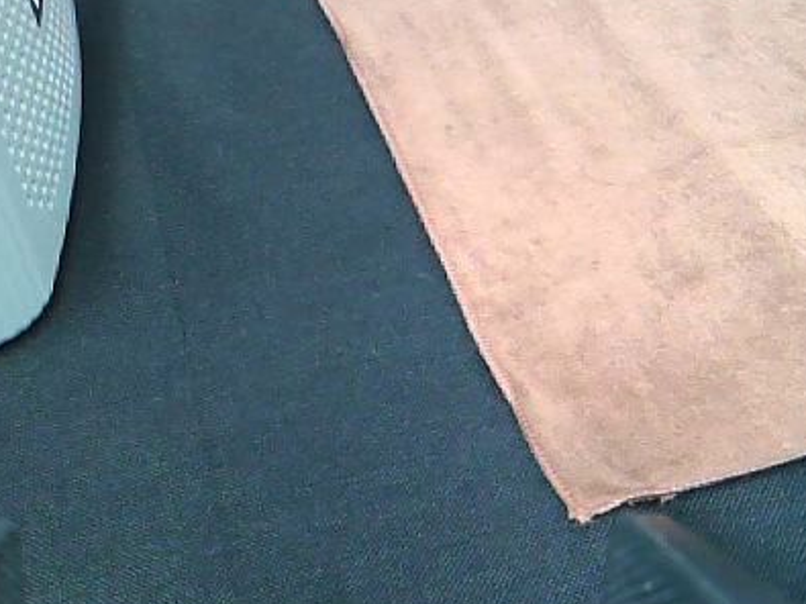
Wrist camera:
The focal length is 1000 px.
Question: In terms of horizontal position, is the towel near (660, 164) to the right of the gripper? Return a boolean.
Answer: true

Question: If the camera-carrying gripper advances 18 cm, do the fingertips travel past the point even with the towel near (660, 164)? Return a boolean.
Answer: false

